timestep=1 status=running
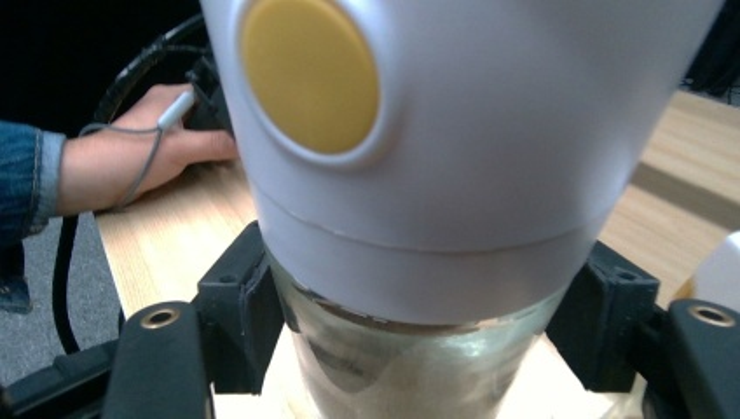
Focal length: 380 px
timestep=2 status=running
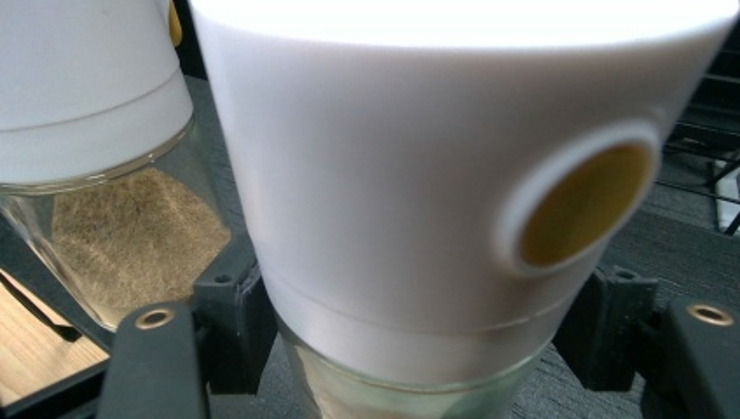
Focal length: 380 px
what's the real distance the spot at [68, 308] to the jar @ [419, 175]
467 mm
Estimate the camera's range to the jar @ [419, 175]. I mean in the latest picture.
41 mm
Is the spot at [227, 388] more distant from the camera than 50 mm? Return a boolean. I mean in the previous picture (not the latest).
True
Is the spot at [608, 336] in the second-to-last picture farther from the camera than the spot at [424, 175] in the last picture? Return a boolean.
True
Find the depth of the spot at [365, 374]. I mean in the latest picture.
66 mm
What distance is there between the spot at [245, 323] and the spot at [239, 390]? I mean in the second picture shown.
15 mm
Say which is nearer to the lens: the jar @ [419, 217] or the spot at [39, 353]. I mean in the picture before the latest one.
The jar @ [419, 217]
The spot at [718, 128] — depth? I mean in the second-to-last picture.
358 mm
